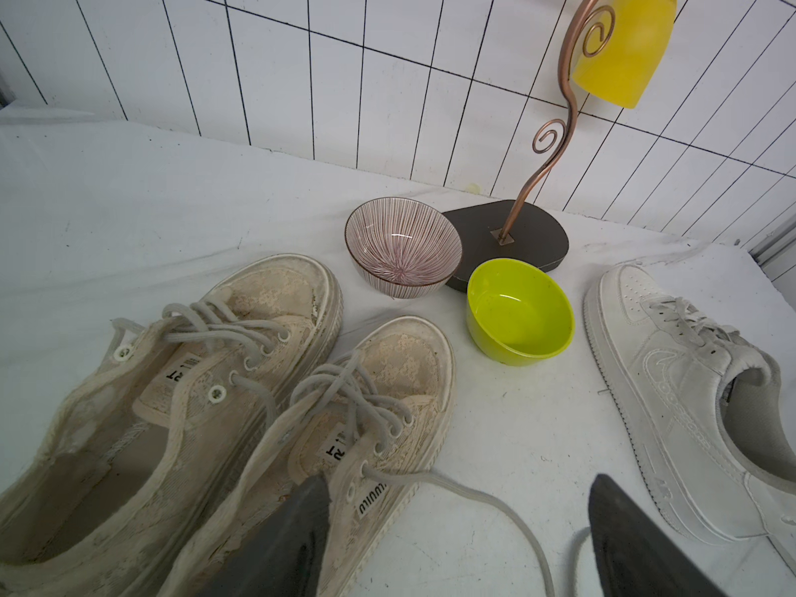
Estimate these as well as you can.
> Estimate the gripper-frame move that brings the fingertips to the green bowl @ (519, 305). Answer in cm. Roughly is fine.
8 centimeters right / 9 centimeters down / 27 centimeters forward.
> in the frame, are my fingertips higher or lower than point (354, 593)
Higher.
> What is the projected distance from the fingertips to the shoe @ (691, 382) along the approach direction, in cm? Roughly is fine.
Approx. 16 centimeters.
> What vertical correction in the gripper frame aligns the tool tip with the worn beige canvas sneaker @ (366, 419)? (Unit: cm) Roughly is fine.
6 centimeters down.
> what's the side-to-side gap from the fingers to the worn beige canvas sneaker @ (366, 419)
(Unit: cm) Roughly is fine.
5 centimeters left.
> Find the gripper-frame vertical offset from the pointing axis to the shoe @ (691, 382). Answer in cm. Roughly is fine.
10 centimeters down.
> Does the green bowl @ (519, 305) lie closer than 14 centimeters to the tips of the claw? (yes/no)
No.
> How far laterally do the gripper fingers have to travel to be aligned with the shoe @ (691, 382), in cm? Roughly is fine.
20 centimeters right.
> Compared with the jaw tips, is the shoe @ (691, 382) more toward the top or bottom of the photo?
Top.
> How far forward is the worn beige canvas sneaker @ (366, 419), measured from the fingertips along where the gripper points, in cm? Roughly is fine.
Approx. 8 centimeters.
